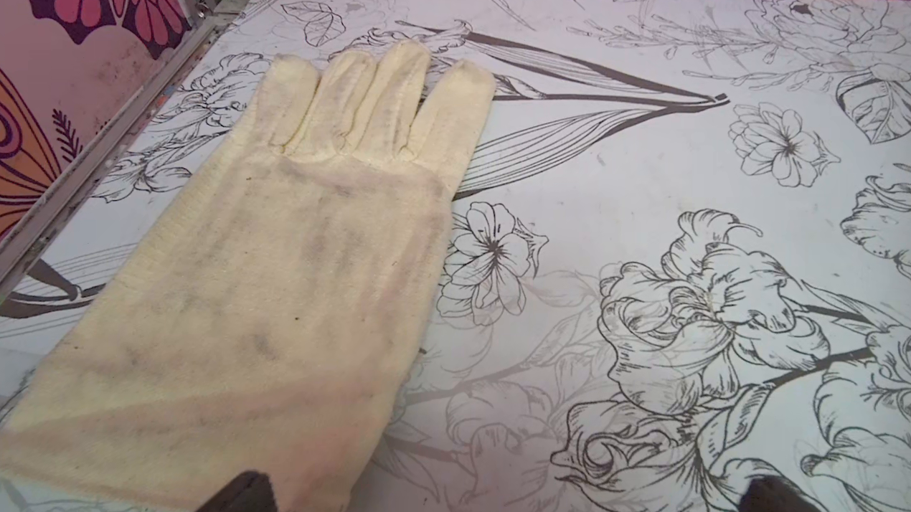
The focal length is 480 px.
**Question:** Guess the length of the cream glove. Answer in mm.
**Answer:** 238

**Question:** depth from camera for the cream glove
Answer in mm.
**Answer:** 201

